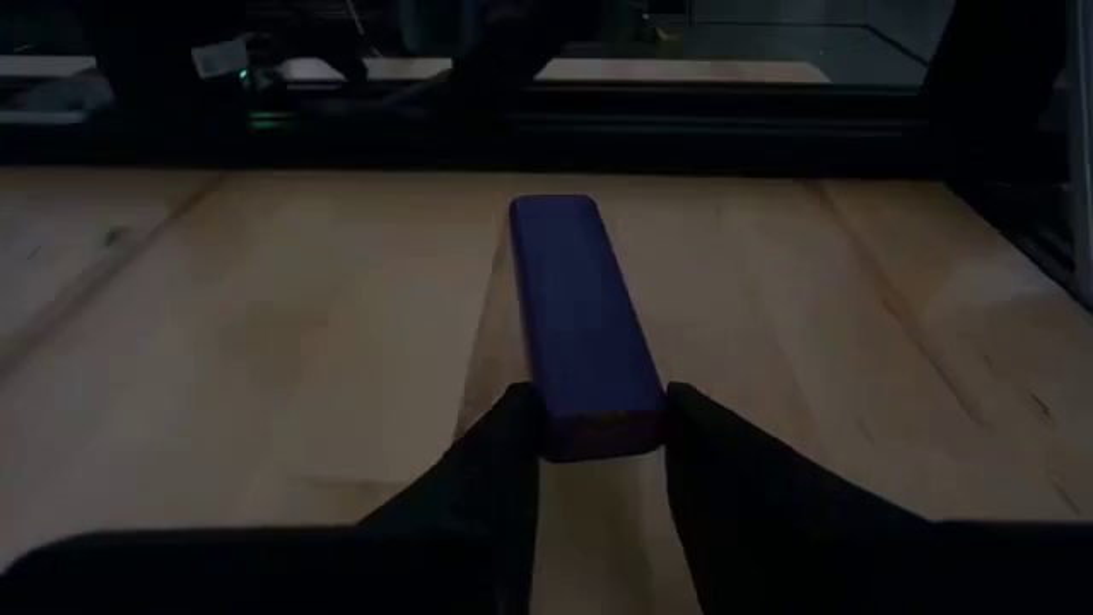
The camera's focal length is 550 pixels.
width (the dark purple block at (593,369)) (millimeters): 24
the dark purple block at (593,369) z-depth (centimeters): 10.4
